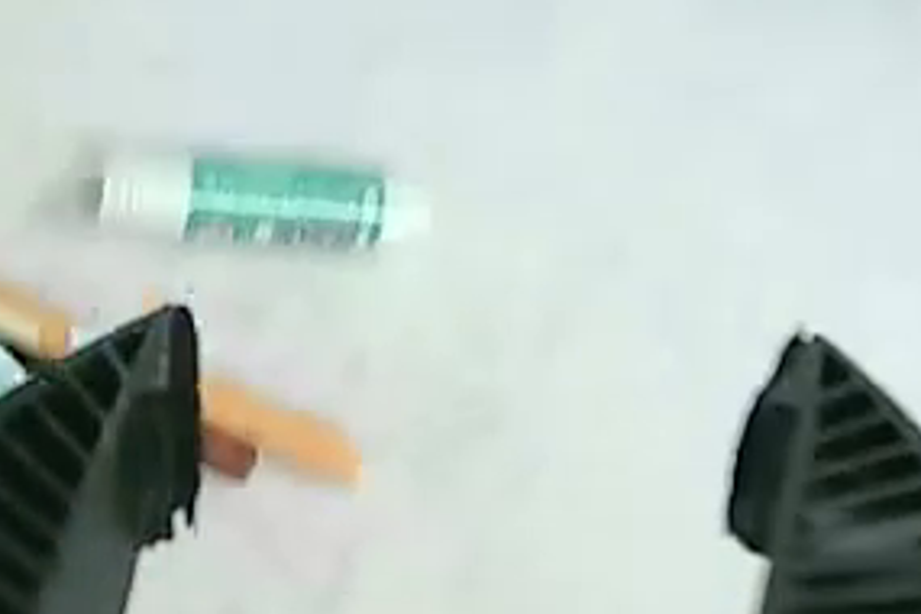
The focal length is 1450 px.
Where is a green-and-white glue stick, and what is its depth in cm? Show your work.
Position in the image: (227, 198)
Opposite edges: (260, 245), (266, 161)
Span in pixels = sqrt((266 - 260)^2 + (245 - 161)^2) = 84 px
Actual span: about 2.1 cm
Distance = focal length * actual span / span in pixels = 1450 * 2.1 / 84 = 36.2 cm
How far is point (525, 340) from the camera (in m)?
0.370
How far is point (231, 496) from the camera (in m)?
0.337
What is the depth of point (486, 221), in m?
0.382
